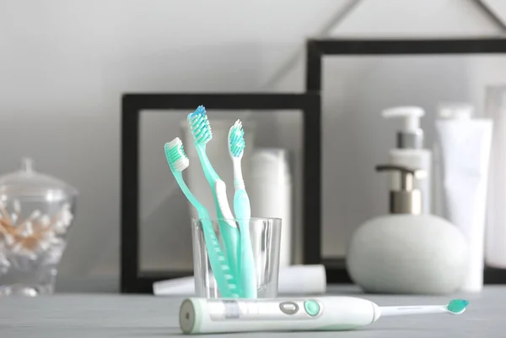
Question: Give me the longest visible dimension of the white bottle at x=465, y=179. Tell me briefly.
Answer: Roughly 21 centimeters.

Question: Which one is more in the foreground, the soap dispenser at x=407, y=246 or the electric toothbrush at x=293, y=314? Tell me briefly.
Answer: Going with the electric toothbrush.

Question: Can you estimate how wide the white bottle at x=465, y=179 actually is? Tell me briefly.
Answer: I'd put it at 5 centimeters.

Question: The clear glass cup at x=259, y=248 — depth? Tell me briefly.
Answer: It's 112 centimeters away.

